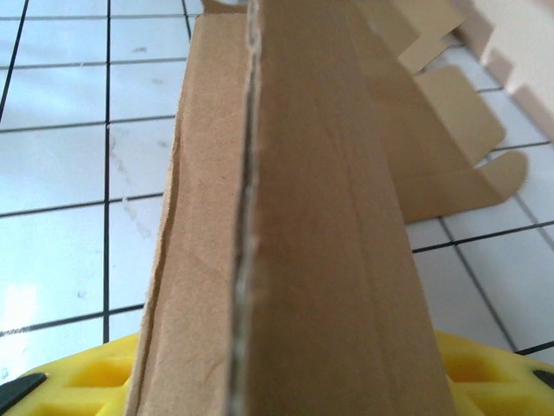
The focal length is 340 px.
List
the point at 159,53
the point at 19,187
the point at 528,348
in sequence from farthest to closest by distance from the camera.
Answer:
the point at 159,53, the point at 19,187, the point at 528,348

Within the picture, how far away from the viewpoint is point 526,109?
0.434 metres

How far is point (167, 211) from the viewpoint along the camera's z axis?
7.1 cm

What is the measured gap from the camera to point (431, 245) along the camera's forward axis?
0.312 meters

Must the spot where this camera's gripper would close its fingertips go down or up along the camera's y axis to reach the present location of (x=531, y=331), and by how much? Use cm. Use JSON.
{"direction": "down", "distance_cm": 6.3}

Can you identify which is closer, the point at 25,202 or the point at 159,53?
the point at 25,202

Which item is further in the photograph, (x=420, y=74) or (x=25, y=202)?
(x=420, y=74)

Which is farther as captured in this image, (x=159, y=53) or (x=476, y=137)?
(x=159, y=53)

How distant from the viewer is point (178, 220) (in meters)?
0.069

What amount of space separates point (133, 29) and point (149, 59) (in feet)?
0.227

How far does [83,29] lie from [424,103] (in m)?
0.437

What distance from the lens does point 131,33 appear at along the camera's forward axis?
0.434 meters

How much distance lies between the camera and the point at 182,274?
0.206ft

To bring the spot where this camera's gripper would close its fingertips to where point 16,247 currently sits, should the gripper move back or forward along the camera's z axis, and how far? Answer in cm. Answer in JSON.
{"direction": "forward", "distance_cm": 17.2}

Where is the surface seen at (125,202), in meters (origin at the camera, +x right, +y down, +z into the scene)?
(-0.133, -0.008, 0.300)

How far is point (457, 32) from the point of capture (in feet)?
1.707

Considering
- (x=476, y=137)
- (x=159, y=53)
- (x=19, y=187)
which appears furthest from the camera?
(x=159, y=53)

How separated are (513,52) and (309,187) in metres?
0.521

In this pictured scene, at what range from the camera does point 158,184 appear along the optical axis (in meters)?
0.314

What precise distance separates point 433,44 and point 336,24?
0.424 m

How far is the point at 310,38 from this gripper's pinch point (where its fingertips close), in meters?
0.083

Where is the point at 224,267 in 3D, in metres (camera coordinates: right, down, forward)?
(-0.009, 0.010, 0.061)

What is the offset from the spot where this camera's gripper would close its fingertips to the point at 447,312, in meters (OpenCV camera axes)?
(0.138, 0.048, 0.185)

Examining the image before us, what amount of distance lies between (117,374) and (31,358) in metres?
0.210

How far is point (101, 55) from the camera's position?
15.96 inches

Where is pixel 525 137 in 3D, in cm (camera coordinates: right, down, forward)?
(30.0, -9.0, 41.0)

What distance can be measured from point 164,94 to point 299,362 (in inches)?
15.16
